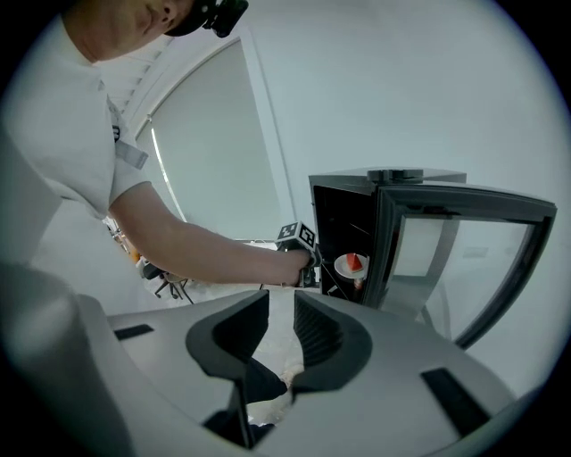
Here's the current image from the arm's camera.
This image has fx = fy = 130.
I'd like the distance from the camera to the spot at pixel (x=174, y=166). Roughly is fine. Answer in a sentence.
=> In this image, the depth of the spot at pixel (x=174, y=166) is roughly 141 centimeters.
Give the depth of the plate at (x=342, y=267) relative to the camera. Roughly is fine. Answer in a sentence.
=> From the lens, the plate at (x=342, y=267) is about 54 centimeters away.
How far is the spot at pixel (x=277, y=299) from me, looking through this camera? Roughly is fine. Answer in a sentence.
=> By my estimate, the spot at pixel (x=277, y=299) is 124 centimeters from the camera.
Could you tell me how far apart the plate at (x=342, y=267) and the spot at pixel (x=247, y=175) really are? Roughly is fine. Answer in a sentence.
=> The distance from the plate at (x=342, y=267) to the spot at pixel (x=247, y=175) is 106 centimeters.
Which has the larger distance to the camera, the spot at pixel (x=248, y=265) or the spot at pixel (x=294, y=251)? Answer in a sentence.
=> Between the spot at pixel (x=248, y=265) and the spot at pixel (x=294, y=251), the greater distance from the camera belongs to the spot at pixel (x=294, y=251).
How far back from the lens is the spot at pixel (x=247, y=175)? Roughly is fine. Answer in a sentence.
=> The depth of the spot at pixel (x=247, y=175) is 115 centimeters.
